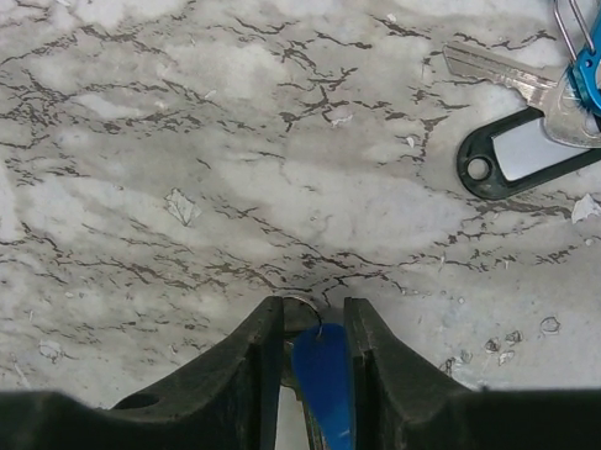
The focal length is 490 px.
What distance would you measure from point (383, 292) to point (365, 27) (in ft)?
0.258

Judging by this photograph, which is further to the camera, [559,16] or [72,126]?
[72,126]

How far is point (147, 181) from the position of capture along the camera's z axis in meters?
0.155

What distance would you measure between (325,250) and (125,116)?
2.88 inches

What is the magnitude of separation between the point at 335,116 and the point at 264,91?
2.2 cm

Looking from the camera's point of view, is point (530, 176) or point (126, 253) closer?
point (530, 176)

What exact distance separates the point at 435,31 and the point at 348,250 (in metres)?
0.068

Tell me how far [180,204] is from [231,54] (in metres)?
0.047

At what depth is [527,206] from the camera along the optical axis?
0.142 metres

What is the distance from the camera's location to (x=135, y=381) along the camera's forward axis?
6.52 inches

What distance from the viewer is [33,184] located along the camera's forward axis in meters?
0.159

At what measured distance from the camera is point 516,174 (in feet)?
0.452

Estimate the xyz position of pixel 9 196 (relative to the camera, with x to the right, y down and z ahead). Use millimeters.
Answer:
(-92, -9, 161)

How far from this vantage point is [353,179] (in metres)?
0.147

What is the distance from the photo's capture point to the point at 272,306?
0.133 meters

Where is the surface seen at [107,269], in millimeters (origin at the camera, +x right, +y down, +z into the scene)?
(-62, 14, 161)

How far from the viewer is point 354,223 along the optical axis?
0.488ft

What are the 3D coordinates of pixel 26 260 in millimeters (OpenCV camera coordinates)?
(-89, 12, 163)

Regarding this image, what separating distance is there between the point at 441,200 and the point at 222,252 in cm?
6.9

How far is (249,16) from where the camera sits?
0.144 m
